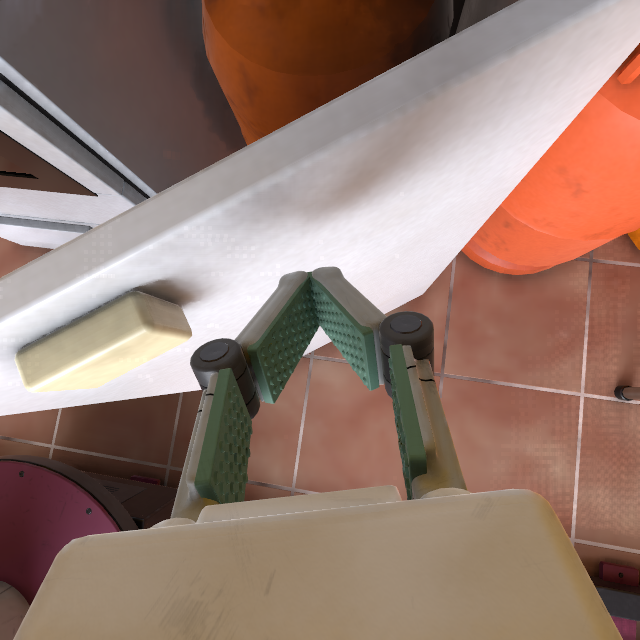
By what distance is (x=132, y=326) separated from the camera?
157 millimetres

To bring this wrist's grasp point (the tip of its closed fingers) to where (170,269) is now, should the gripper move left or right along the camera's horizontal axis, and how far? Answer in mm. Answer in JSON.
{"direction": "left", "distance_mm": 60}

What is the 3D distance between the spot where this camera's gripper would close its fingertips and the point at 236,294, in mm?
87

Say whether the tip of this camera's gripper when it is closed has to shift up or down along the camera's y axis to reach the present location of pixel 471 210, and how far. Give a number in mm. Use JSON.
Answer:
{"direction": "up", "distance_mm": 82}

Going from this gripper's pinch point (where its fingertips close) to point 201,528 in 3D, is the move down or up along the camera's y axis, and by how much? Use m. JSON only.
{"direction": "down", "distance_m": 0.038}

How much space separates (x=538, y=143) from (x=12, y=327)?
284mm

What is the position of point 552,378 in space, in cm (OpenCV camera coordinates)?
(44.3, 11.2, 74.9)

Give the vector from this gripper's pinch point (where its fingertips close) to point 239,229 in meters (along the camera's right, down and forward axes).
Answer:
(-0.030, -0.030, 0.000)

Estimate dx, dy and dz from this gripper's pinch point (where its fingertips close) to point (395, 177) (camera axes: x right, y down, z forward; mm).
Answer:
(37, -61, 25)

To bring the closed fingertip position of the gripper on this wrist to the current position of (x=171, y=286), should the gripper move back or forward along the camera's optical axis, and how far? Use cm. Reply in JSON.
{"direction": "forward", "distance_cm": 1.9}

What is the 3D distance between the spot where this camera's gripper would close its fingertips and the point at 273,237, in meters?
0.044

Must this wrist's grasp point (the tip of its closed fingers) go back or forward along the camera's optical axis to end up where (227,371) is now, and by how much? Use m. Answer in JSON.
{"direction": "back", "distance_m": 0.045}

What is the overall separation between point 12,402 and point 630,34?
34.7 cm

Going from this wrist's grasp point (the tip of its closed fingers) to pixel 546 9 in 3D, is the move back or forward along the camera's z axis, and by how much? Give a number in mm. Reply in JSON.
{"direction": "back", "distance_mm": 23}

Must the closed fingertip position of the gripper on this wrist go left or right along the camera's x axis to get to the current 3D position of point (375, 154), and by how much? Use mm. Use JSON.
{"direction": "right", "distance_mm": 24}

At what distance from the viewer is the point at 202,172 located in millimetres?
140

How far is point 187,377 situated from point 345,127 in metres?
0.325

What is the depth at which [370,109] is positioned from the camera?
0.137 meters

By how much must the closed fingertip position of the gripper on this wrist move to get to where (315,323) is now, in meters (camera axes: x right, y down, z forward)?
(0.000, 0.007, 0.003)

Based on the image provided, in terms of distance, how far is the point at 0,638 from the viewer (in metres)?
0.481
